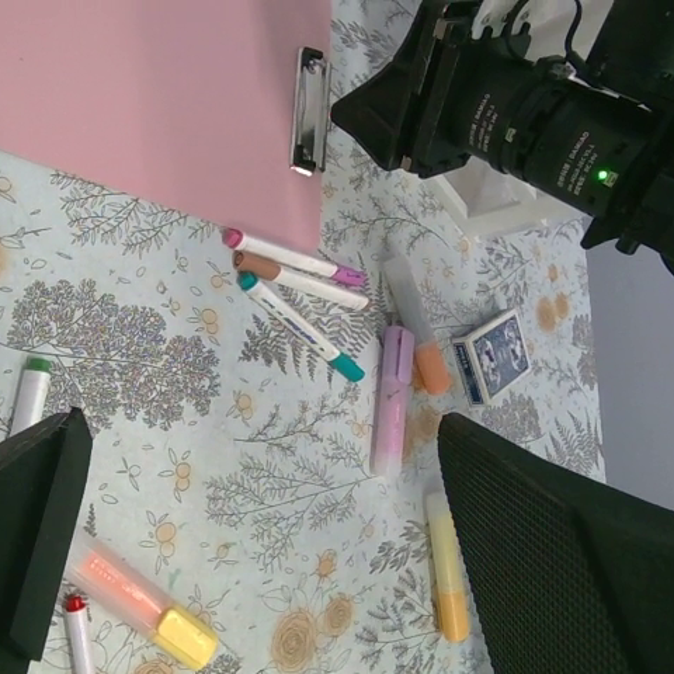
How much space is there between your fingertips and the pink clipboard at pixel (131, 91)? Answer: 0.285 m
